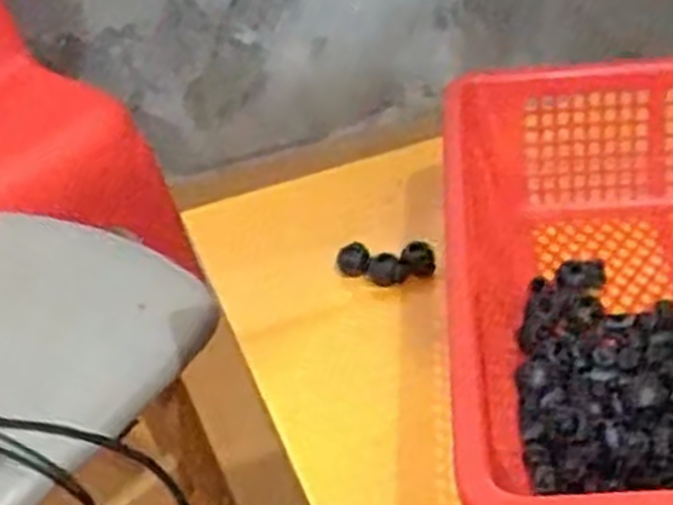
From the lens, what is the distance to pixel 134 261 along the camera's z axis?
745 mm

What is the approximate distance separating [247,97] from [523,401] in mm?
1244

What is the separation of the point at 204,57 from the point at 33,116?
1.188 ft

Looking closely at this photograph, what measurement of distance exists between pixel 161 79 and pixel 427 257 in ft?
3.634

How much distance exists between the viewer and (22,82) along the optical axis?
48.14 inches

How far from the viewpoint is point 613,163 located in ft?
1.670

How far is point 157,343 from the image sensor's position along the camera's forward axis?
0.675m

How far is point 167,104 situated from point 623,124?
1.139 meters

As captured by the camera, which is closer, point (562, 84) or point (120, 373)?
point (562, 84)

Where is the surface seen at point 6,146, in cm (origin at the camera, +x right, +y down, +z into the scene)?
(-41.2, -13.3, 121.9)

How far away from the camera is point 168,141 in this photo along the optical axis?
1576mm

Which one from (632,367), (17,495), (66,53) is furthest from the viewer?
(66,53)

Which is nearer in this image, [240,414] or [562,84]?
[562,84]

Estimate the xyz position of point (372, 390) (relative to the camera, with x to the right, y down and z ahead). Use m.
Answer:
(0.017, 0.063, 0.434)

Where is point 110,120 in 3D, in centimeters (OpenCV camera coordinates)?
(-28.6, -16.7, 122.9)

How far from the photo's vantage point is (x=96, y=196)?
4.039 feet

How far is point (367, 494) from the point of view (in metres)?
0.379

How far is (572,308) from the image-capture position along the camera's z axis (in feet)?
1.429

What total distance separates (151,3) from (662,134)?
109.1 cm

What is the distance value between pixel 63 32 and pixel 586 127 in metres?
1.140

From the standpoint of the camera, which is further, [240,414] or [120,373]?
[240,414]

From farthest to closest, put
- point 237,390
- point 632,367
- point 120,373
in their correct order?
point 237,390 → point 120,373 → point 632,367

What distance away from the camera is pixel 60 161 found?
48.24 inches
